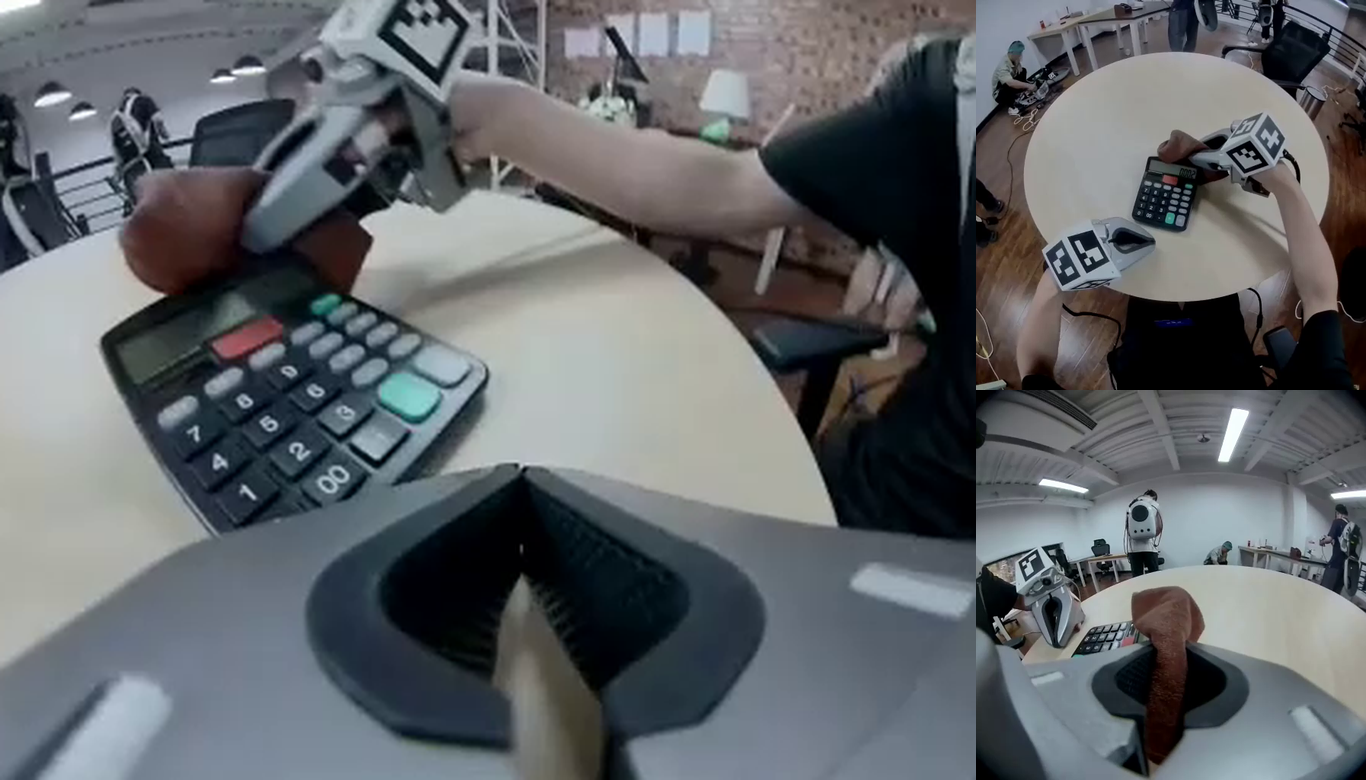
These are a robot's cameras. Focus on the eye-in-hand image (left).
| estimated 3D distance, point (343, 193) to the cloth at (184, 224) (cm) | 8.7 |
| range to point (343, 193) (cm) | 18.7 |
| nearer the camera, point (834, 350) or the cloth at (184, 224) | cloth at (184, 224) |
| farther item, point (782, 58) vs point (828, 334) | point (782, 58) |
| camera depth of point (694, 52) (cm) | 152.2 |
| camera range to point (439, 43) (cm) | 15.3 |
